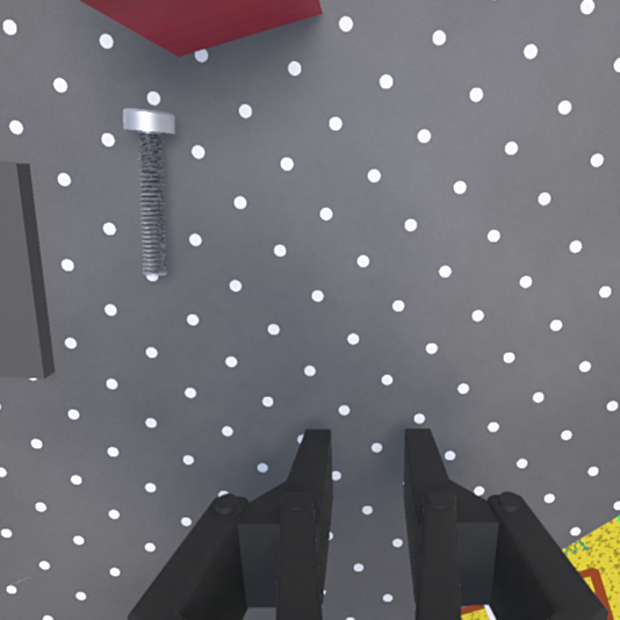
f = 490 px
The gripper-frame move from the fingertips to the bolt is 53mm left, 78mm up and 8mm forward.
To line the gripper up with pixel (105, 69) in its own frame, it must move 104mm up.
Measured left/right from the fingertips, pixel (546, 62) sits 44mm right.
Seen from the wrist camera, pixel (105, 69) is offset from the fingertips by 64mm left.
The camera depth at pixel (546, 62) is 121mm.
Along the gripper's pointing direction, pixel (105, 69) lies ahead of the fingertips by 16mm.
